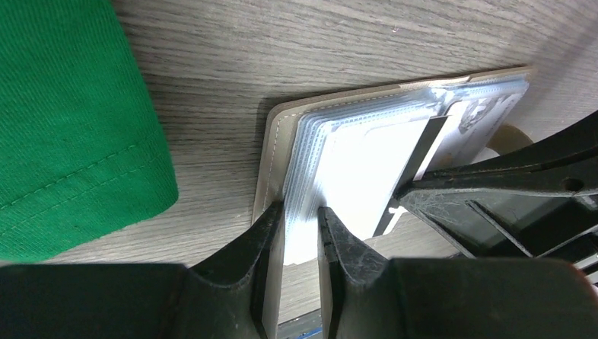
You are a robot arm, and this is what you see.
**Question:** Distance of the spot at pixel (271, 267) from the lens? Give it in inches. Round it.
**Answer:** The depth is 4 inches.

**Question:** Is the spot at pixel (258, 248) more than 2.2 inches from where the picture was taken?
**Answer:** yes

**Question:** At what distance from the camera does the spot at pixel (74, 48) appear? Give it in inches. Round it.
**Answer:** It's 3 inches away.

